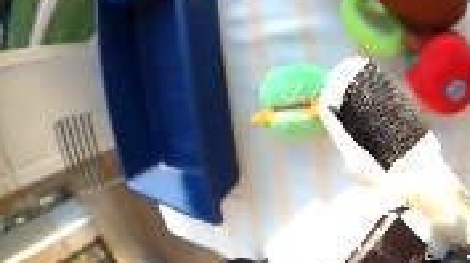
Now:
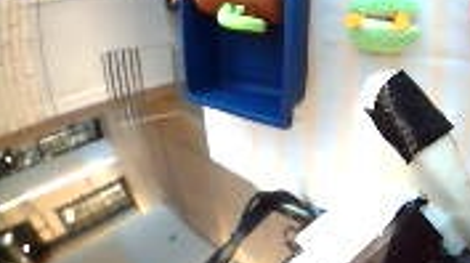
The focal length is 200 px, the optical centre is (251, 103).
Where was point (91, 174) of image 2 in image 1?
[67, 237]
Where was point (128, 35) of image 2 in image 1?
[79, 100]
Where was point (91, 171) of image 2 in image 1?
[66, 234]
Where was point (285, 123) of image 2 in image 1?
[215, 218]
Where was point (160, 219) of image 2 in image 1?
out of view
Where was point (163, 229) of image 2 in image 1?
out of view
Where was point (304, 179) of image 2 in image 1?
[257, 248]
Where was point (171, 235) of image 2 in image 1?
out of view
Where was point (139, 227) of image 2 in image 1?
out of view
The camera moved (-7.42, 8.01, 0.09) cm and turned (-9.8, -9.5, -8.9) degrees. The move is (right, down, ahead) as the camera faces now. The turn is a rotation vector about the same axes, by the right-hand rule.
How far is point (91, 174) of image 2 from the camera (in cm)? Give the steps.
In image 1: (67, 237)
Lens distortion: too large to triangulate
Depth by eye: about 418.9 cm
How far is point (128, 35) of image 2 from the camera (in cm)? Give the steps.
In image 1: (79, 100)
Lens distortion: too large to triangulate
Depth by eye: about 121.3 cm
